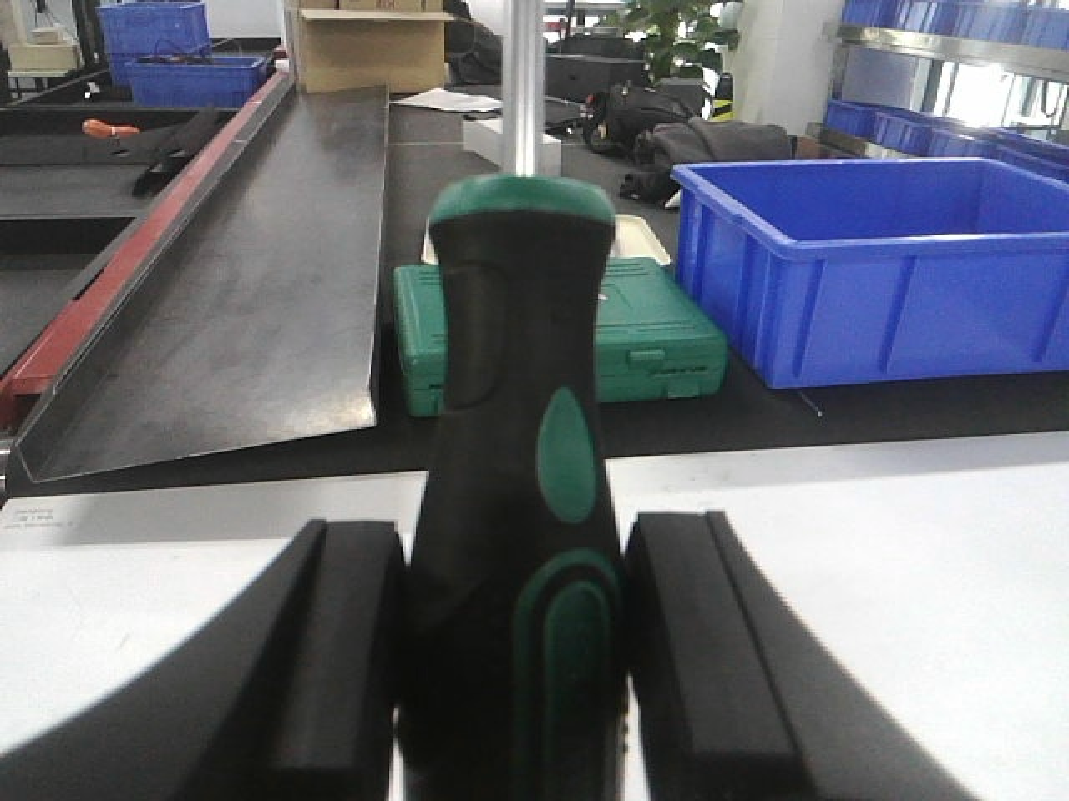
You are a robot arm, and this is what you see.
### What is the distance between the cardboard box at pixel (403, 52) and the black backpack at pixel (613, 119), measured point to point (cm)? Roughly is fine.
93

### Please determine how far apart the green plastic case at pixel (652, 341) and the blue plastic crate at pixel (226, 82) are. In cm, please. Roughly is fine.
243

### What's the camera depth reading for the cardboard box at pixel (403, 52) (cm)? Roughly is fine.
259

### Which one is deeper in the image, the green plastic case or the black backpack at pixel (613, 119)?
black backpack

